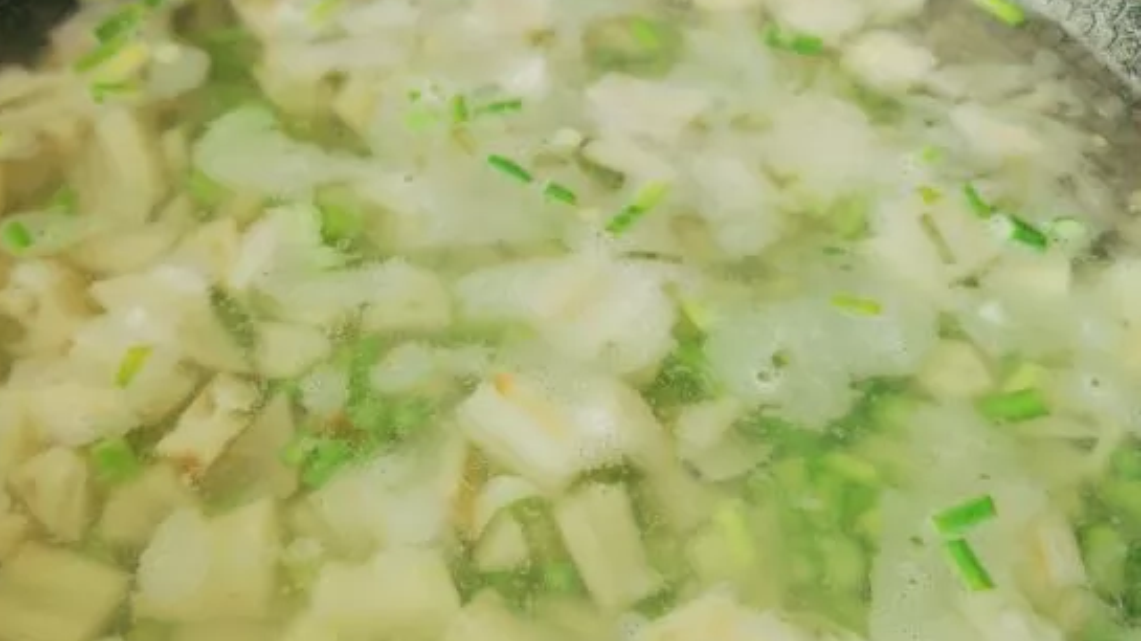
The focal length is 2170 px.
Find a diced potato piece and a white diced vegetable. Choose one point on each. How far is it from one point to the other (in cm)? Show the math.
Diced potato piece: pixel (712, 633), depth ≈ 29.3 cm
White diced vegetable: pixel (40, 606), depth ≈ 29.4 cm
Gap across the image ≈ 9.1 cm
Depth gap = 29.4 - 29.3 = 0.1 cm
Distance = √(gap across the image² + depth gap²) = √(9.1² + 0.1²) = 9.1 cm
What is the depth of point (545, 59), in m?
0.370
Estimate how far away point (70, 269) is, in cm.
33.4
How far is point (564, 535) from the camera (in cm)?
30.3
